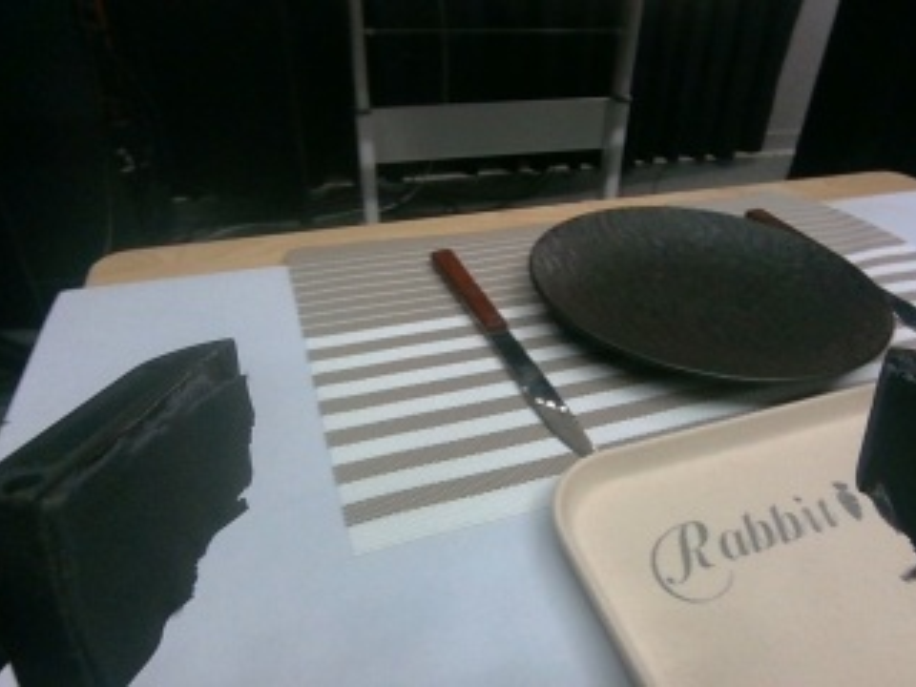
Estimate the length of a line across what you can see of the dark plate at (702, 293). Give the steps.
Actual size: about 20.3 cm
Edge pixels: (530, 258), (892, 330)
Size in pixels = sqrt((892 - 530)^2 + (330 - 258)^2) = 369 px
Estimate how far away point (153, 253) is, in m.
0.47
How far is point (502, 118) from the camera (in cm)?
177.8
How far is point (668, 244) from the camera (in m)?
0.43
